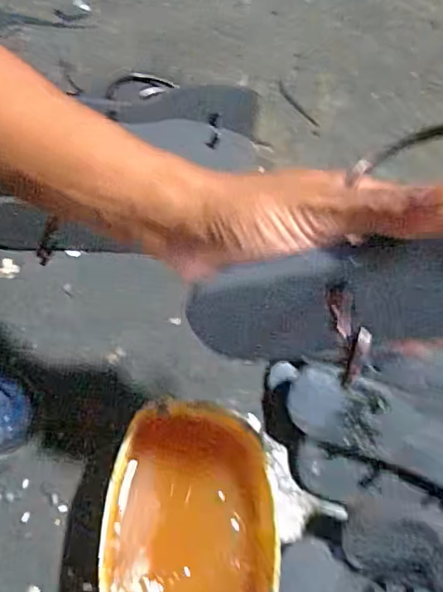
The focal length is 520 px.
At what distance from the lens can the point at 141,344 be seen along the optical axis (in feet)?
1.878

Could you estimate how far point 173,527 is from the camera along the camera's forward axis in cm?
46.5

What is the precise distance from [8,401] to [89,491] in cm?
11.2

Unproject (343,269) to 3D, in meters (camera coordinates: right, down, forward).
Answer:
(0.051, -0.014, 0.241)

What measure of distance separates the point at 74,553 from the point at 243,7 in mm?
852

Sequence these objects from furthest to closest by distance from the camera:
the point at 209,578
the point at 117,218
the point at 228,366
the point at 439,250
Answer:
the point at 228,366, the point at 209,578, the point at 117,218, the point at 439,250

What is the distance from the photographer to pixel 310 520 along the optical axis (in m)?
0.545

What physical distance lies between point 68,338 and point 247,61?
0.538m

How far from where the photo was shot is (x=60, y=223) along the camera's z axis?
23.21 inches

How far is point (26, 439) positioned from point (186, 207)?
33.2 centimetres

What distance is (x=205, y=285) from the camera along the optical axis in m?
0.266

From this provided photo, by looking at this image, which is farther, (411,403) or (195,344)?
(195,344)

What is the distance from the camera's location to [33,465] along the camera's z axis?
0.495 metres

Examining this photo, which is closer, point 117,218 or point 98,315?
point 117,218

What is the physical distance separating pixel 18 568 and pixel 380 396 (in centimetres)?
35.4

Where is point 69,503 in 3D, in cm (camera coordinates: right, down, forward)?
(-14.5, 18.7, 49.3)

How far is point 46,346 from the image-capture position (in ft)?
1.803

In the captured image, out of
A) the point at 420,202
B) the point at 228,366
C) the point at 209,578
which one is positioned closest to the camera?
the point at 420,202

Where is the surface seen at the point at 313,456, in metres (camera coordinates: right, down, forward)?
(0.081, 0.148, 0.553)

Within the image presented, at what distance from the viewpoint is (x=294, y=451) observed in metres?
0.557

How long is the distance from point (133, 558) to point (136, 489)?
50mm

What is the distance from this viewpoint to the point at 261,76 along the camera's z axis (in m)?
0.809

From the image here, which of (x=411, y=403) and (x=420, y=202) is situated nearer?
(x=420, y=202)
